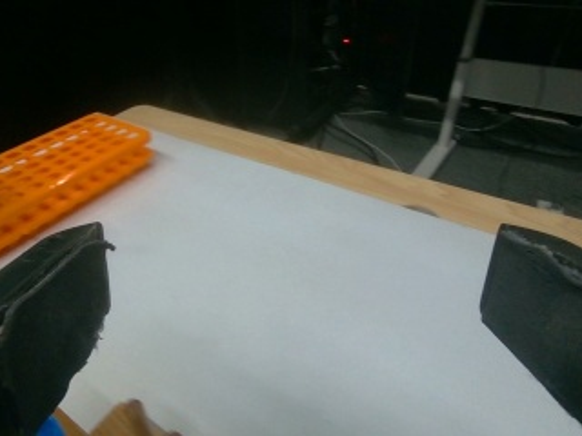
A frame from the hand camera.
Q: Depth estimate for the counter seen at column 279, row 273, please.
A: The counter seen at column 279, row 273 sits about 36.5cm away.
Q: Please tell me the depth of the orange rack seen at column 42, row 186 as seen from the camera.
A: Roughly 39.5cm.
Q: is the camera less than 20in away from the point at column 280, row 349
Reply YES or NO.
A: YES
